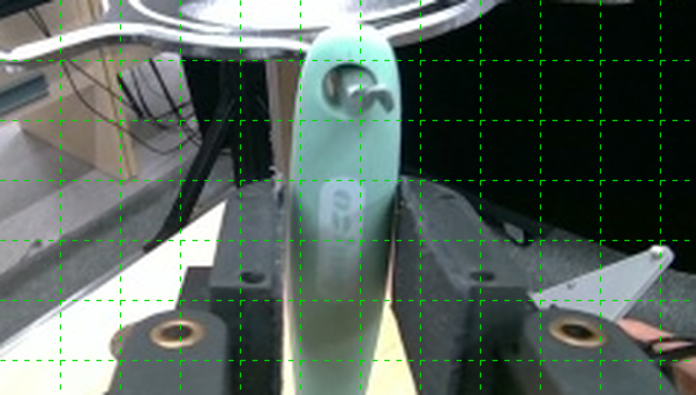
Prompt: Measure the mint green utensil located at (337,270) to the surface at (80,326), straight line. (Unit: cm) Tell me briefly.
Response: Looks like 52.5 cm.

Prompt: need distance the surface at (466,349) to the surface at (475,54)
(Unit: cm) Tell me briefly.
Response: That's roughly 137.2 cm.

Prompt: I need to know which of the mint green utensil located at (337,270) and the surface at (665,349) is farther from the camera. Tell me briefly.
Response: The more distant is the surface at (665,349).

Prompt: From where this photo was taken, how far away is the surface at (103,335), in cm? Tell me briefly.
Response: Roughly 56.1 cm.

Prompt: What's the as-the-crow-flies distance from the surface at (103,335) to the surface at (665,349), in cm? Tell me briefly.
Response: My estimate is 44.3 cm.

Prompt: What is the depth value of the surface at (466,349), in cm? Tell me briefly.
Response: Roughly 8.1 cm.

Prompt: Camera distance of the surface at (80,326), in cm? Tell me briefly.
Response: Approximately 56.9 cm.

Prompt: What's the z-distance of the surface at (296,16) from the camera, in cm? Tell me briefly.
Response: I'd estimate 9.0 cm.

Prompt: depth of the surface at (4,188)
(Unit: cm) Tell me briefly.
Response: Roughly 183.8 cm.

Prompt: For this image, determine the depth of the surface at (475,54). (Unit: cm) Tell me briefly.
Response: 139.0 cm, roughly.

